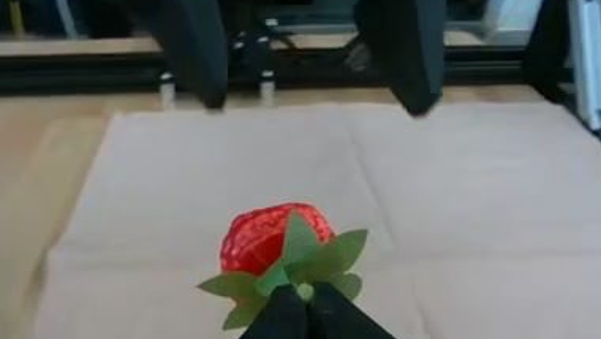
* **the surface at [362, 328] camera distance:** 3.2 inches
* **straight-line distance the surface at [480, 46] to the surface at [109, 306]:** 21.1 inches
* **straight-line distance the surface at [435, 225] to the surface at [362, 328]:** 12.3 inches
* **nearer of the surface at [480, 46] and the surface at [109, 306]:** the surface at [109, 306]
